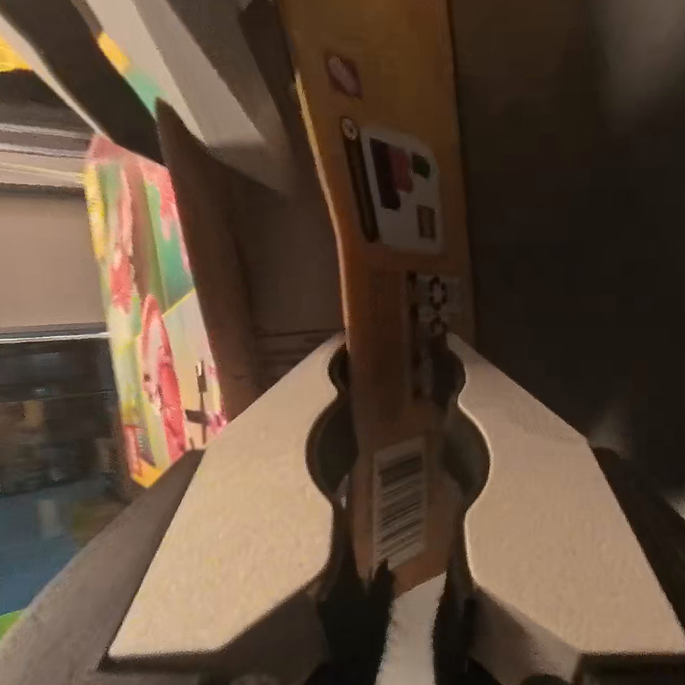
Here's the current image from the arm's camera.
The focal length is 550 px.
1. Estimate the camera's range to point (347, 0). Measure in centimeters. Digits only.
14.1
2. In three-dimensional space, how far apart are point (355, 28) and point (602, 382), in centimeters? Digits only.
10.4
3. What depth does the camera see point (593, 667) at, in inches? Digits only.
2.2
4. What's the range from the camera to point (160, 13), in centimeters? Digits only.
10.9
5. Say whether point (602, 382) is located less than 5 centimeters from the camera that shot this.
Nope.
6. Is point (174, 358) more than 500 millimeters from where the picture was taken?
Nope.
